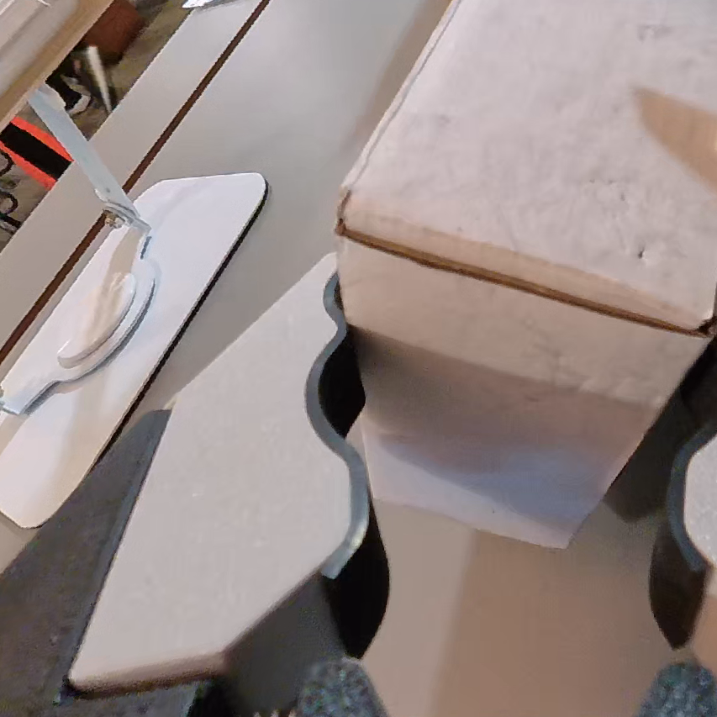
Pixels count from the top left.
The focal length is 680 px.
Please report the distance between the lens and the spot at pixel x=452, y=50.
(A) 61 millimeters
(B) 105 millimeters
(B) 105 millimeters

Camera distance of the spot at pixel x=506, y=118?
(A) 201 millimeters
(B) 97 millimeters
(B) 97 millimeters

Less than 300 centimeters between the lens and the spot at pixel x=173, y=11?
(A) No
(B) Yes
(A) No

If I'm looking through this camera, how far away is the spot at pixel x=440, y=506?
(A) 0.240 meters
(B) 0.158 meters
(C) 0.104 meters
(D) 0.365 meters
(B) 0.158 meters

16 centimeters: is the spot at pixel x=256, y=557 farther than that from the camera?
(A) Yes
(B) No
(B) No

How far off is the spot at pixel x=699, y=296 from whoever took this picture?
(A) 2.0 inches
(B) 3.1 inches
(B) 3.1 inches

